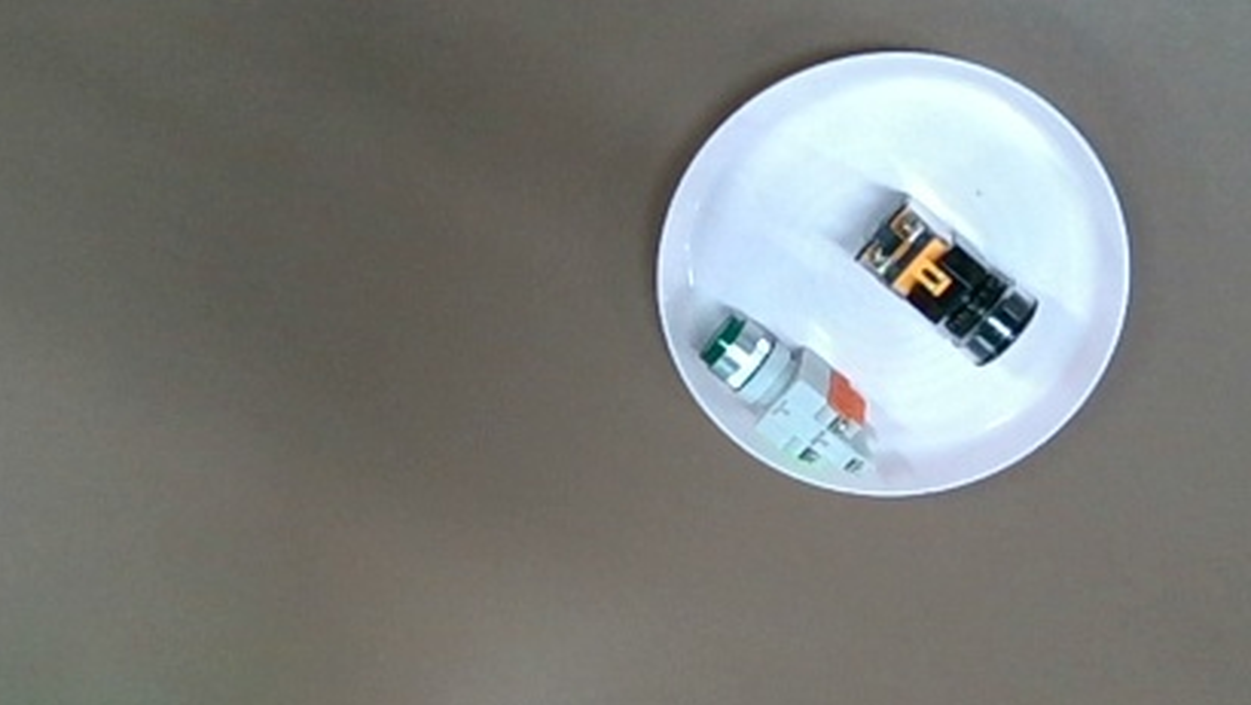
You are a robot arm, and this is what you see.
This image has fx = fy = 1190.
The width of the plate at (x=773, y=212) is 18.6 cm.
